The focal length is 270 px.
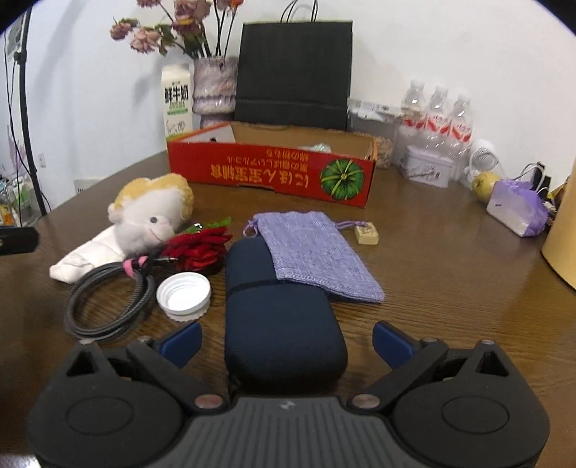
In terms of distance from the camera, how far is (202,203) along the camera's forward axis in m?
0.345

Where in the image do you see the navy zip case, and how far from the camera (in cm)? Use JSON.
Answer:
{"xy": [279, 317], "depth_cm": 15.6}

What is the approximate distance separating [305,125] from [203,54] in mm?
309

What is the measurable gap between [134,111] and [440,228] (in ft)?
3.140

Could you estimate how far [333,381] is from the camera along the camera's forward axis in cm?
13.7

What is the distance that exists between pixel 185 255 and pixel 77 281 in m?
0.114

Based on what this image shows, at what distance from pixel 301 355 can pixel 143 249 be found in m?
0.167

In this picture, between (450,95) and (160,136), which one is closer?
(450,95)

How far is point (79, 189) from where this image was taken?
3.184 ft

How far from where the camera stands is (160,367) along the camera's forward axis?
6.8 cm

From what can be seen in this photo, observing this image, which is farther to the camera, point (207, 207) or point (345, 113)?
point (345, 113)

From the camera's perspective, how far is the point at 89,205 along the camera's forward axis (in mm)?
349

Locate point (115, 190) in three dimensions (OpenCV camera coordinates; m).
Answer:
(-0.312, -0.124, 0.397)

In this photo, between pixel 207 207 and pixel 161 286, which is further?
pixel 207 207

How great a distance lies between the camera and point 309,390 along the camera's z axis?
0.134m

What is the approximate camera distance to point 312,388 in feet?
0.442

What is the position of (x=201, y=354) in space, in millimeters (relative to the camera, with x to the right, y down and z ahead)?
(-57, 62, 160)

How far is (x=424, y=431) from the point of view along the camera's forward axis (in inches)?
1.63
